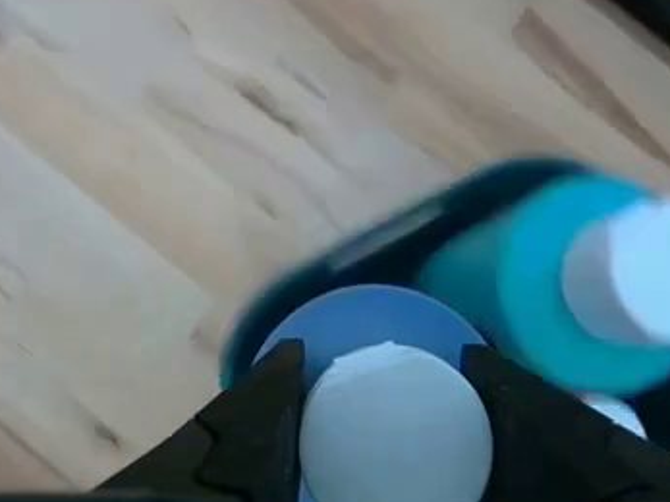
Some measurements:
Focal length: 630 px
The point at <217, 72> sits 28.4 centimetres from the camera.
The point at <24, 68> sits 27.7 centimetres from the camera.
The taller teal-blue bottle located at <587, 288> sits 12.5 centimetres from the camera.
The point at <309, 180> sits 28.1 centimetres from the camera.
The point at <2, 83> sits 27.6 centimetres from the camera.
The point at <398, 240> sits 20.8 centimetres from the camera.
